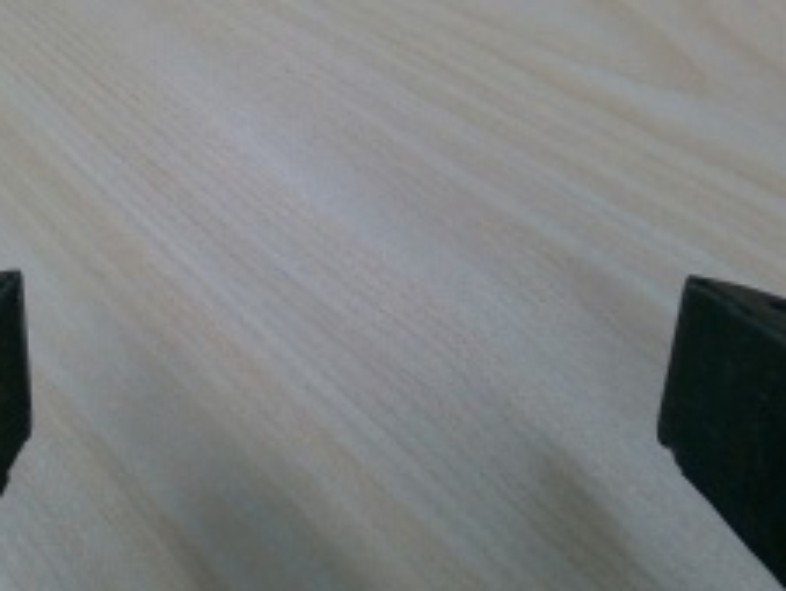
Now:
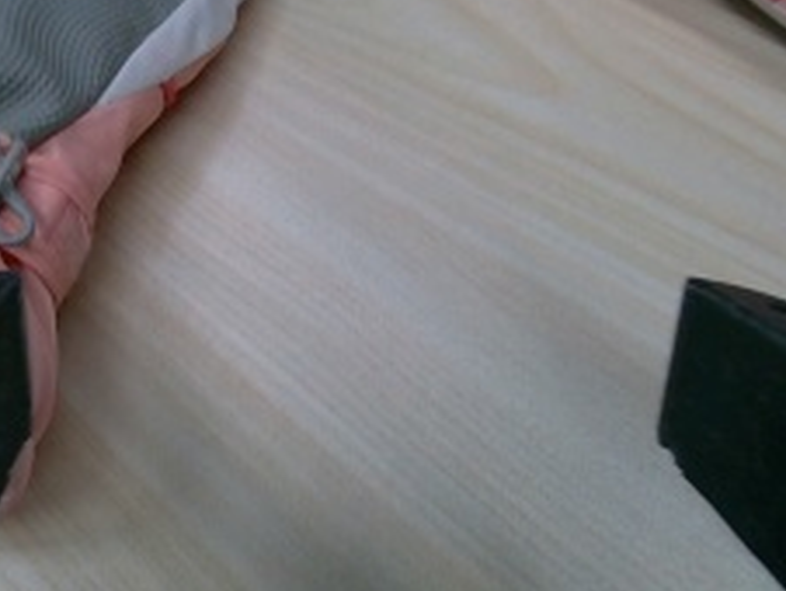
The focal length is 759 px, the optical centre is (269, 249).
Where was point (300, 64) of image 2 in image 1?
[390, 45]
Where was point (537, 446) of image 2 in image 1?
[694, 540]
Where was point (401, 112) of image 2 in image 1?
[513, 108]
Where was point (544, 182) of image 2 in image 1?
[691, 200]
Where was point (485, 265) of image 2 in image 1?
[620, 302]
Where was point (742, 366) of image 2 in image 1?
on the gripper
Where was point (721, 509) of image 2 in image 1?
on the gripper
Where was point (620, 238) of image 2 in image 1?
out of view
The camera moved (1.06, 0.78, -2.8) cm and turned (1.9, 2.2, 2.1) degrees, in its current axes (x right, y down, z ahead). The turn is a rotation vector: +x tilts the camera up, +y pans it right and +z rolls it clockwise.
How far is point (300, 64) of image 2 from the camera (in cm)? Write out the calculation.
In image 1: (390, 45)
Lens distortion: small
With the camera's turn undone = (390, 45) rotated by (-1.9, -2.2, -2.1) degrees = (352, 69)
Parallax in x = 352 - 300 = 52 px
Pixels from centre = 352 - 269 = 83 px
Depth = (focal length * move right - pixels from centre * move ahead) / parallax = (759 * 1.06 - 83 * (-2.8)) / 52 = (804.54 - (-232.4)) / 52 = 1036.94 / 52 = 19.9 cm
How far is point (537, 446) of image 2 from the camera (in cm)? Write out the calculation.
In image 1: (694, 540)
Lens distortion: small
With the camera's turn undone = (694, 540) rotated by (-1.9, -2.2, -2.1) degrees = (672, 548)
Parallax in x = 672 - 537 = 135 px
Pixels from centre = 672 - 269 = 403 px
Depth = (focal length * move right - pixels from centre * move ahead) / parallax = (759 * 1.06 - 403 * (-2.8)) / 135 = (804.54 - (-1128.4)) / 135 = 1932.94 / 135 = 14.3 cm
